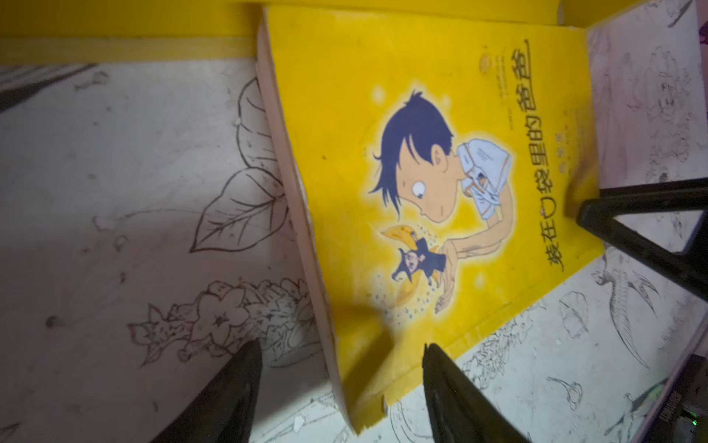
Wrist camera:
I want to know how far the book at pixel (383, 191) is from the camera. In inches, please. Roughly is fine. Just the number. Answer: 4
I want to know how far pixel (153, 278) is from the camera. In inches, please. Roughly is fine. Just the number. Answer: 3
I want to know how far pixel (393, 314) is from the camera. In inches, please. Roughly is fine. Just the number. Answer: 4
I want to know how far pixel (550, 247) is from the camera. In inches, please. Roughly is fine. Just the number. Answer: 6
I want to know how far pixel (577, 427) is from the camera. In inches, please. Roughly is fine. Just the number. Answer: 8
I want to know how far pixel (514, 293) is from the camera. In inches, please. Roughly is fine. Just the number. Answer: 6
